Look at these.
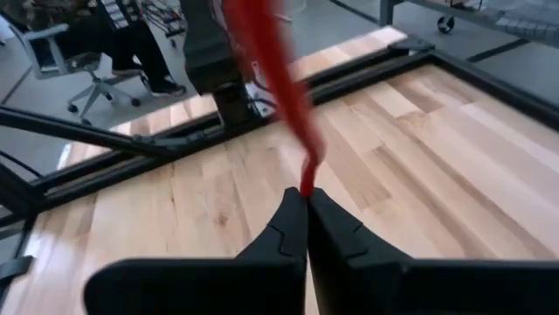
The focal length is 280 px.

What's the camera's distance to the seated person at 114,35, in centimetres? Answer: Close to 184.2 centimetres.
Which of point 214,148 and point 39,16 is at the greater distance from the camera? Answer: Point 39,16 is further.
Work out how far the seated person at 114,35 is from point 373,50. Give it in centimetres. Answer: Estimated: 187.1 centimetres.
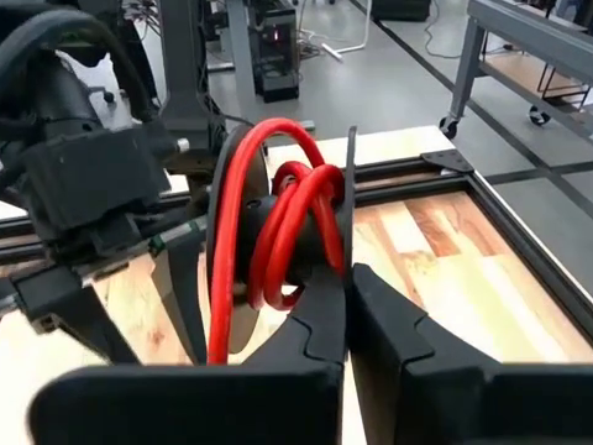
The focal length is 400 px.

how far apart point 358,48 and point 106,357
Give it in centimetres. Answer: The distance is about 341.4 centimetres.
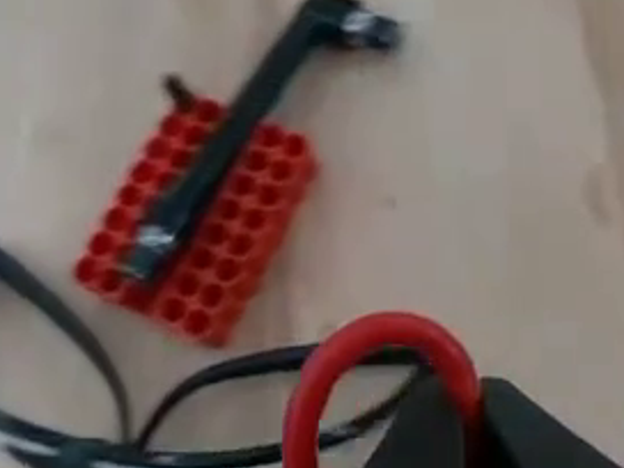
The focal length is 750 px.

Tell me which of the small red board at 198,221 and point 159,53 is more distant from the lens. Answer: Point 159,53 lies farther out.
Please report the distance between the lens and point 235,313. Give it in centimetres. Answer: Roughly 20.9 centimetres.
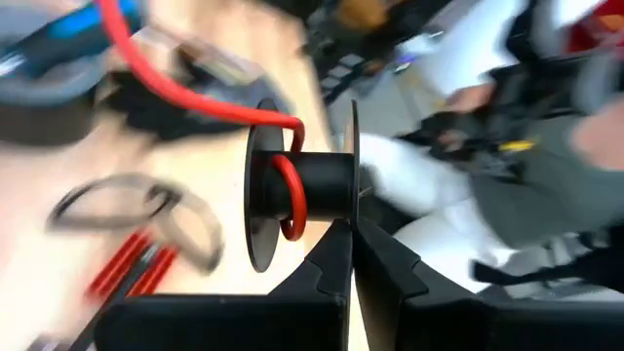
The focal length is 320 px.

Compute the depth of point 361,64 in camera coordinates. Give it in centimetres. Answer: Depth: 83.2 centimetres.
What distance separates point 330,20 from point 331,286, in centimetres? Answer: I'd say 81.5 centimetres.
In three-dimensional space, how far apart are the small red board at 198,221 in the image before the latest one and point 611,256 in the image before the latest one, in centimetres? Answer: ~11.4 centimetres
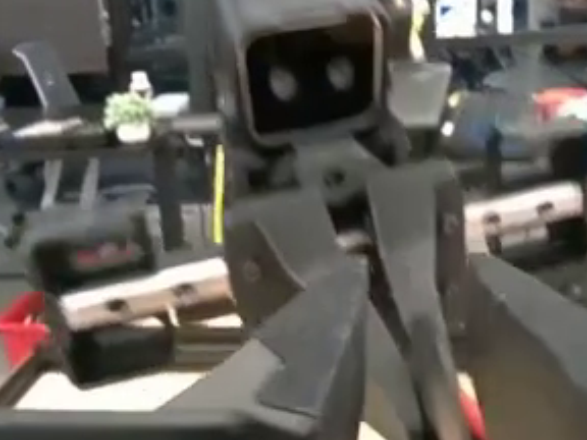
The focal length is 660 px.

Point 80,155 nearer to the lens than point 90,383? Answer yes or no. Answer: No.
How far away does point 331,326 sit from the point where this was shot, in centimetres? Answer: 7.9 centimetres.
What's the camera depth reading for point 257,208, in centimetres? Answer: Estimated at 18.7 centimetres.
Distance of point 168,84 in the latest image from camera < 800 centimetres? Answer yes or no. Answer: Yes.
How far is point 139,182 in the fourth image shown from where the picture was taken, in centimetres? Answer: It's roughly 32.7 centimetres from the lens.
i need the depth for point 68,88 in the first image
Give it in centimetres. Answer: Around 281.0 centimetres.
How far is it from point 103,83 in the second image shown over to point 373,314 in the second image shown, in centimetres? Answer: I get 300.2 centimetres.
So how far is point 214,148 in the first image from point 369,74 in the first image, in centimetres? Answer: Straight line: 30.6 centimetres.
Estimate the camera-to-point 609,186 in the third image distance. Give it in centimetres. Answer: The camera is 20.4 centimetres from point 609,186 in the third image.
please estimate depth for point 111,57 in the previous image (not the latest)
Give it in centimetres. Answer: It's about 37.2 centimetres away.
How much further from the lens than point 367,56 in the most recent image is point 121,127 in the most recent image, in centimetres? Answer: 191.9 centimetres, approximately.
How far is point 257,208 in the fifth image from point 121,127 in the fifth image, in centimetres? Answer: I'd say 202.5 centimetres.
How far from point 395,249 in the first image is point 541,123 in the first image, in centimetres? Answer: It's about 45.0 centimetres.
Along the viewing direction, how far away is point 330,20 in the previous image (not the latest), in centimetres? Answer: Around 76.7 centimetres.
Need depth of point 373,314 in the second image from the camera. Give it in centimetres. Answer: Roughly 7.5 centimetres from the viewpoint.
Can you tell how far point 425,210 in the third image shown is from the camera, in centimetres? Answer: 21.3 centimetres from the camera.
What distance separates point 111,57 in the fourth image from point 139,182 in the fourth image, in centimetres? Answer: ~16.7 centimetres
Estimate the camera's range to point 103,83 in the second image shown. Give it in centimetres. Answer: I'd say 262.4 centimetres.
